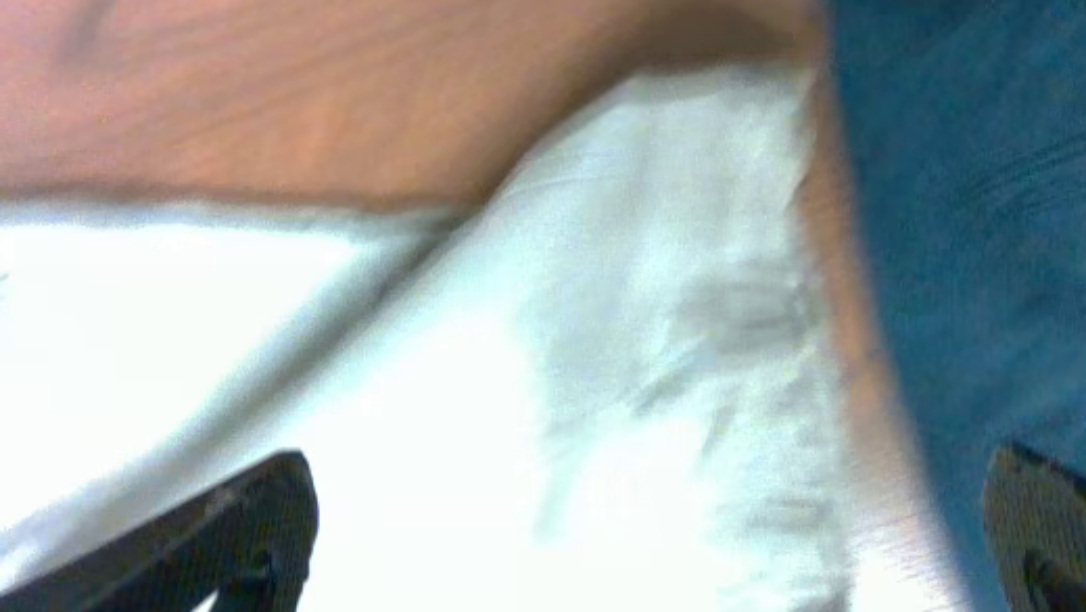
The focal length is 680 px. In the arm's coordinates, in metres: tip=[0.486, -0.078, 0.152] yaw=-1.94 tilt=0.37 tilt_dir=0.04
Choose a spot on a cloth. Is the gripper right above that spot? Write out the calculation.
Cloth: at (1074, 24)
Going straight down, the gripper lands at: (712, 311)
Gap right in the image ≈ 0.106 m
Gap up in the image ≈ 0.094 m
Image right, in the arm's axes = (cos(yaw), sin(yaw)) = (cos(-1.94), sin(-1.94)) = (-0.361, -0.933)
Image up, in the arm's axes = (-sin(yaw), cos(yaw)) = (0.933, -0.361)
Move = gap right * image right + gap up * image up = 0.106 * (-0.361, -0.933) + 0.094 * (0.933, -0.361) = (0.049, -0.133) m
New position = tip + move = (0.486, -0.078) + (0.049, -0.133) = (0.535, -0.211) m
Distance to move = sqrt(0.049^2 + (-0.133)^2) = 0.142 m
Lined up (within 0.02 m)? 0.142 >= 0.02, so no
